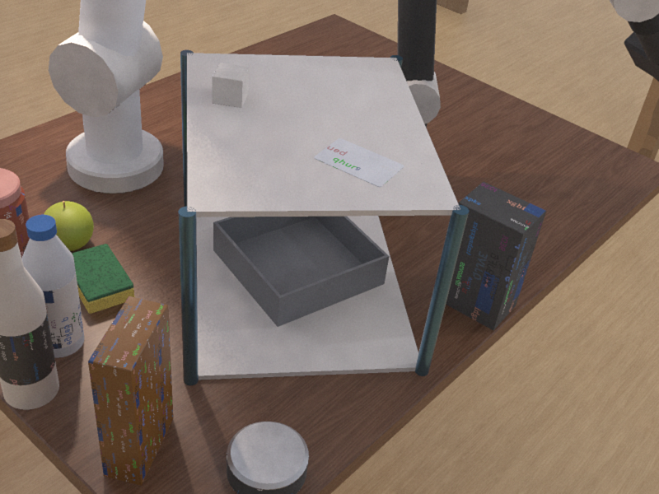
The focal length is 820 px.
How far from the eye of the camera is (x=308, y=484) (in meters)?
0.86

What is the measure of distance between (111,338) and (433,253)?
0.56m

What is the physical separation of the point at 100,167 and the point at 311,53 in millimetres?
593

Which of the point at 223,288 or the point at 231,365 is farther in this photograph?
the point at 223,288

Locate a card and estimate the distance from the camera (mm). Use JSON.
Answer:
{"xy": [359, 162], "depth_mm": 897}

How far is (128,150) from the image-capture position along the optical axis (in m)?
1.22

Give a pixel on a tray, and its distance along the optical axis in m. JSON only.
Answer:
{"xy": [299, 261], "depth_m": 1.127}

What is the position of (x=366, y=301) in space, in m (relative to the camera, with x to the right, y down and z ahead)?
(0.049, 0.072, 1.081)

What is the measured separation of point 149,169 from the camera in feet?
4.03

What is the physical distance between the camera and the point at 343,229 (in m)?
1.15

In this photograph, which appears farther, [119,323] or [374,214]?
[374,214]

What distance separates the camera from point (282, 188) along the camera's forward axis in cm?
84.7

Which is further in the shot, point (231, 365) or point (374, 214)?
point (231, 365)

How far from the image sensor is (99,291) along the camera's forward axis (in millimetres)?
1020

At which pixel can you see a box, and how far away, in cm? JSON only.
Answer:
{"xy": [133, 389], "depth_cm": 74.9}

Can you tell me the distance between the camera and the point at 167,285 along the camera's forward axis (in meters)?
1.08

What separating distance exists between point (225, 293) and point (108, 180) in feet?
0.92

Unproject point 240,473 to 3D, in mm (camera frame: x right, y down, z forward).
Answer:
(-89, 228, 826)

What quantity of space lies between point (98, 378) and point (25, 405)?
201 mm

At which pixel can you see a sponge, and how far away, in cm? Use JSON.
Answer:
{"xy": [101, 278], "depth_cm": 103.9}

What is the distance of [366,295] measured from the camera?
109.0 cm
